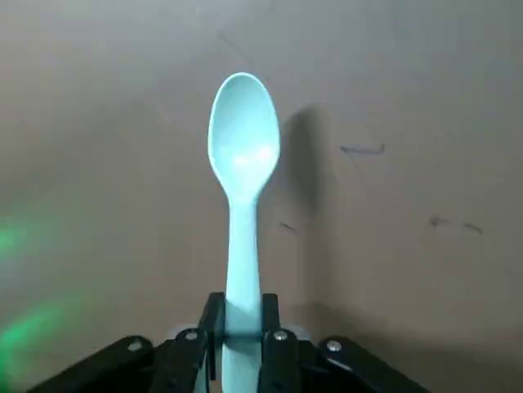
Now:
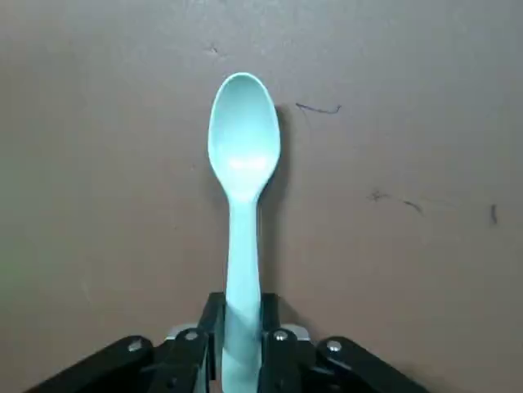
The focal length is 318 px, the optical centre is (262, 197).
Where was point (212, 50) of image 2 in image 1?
hidden
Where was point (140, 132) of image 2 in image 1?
[197, 190]
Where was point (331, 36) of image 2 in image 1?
[362, 80]
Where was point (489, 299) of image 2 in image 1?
out of view
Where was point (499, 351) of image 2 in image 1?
out of view
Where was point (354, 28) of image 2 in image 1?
[384, 69]
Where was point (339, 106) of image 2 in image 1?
[383, 144]
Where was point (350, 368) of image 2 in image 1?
on the gripper
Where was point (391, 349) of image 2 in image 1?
[472, 352]
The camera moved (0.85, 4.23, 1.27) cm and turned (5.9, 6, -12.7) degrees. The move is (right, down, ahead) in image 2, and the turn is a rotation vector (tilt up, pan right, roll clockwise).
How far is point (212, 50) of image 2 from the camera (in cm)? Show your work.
In image 1: hidden, so can't triangulate
Depth by eye ≈ 16.1 cm
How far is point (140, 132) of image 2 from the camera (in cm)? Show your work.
In image 1: (197, 190)
Lens distortion: small
Without the rotation = (197, 190) rotated by (-5.9, -6, 12.7) degrees = (161, 205)
Parallax in y = 205 - 132 = 73 px
Pixels from centre = 205 - 197 = 8 px
Depth = (focal length × move down - pixels from centre × move ahead) / parallax = (318 × 4.23 - 8 × 1.27) / 73 = (1345.14 - 10.16) / 73 = 1334.98 / 73 = 18.3 cm
